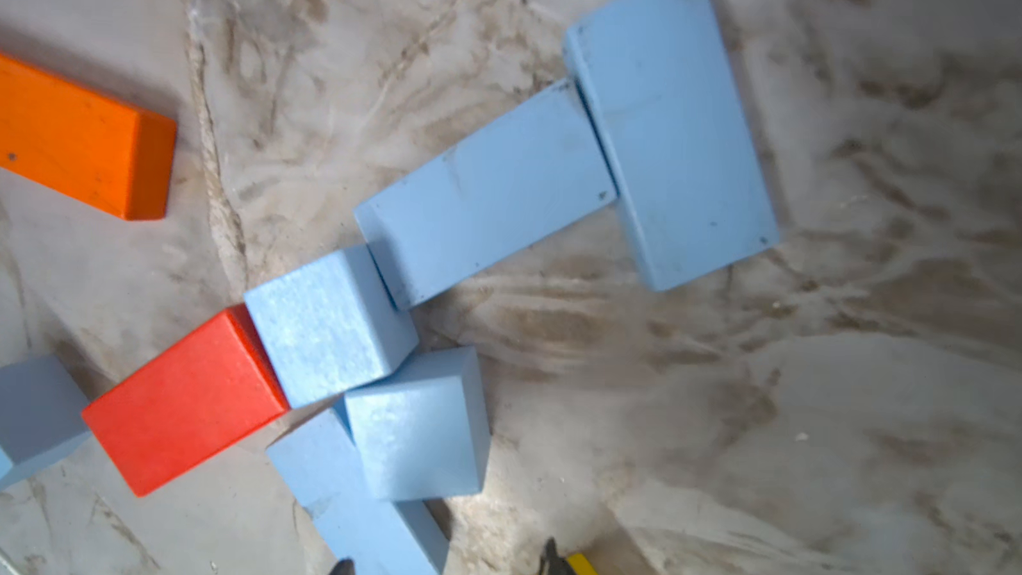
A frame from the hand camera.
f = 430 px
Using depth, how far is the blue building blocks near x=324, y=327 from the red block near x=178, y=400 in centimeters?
My estimate is 4.8 cm.
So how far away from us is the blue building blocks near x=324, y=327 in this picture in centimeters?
Roughly 10.3 cm from the viewpoint.
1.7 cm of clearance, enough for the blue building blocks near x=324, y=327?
no
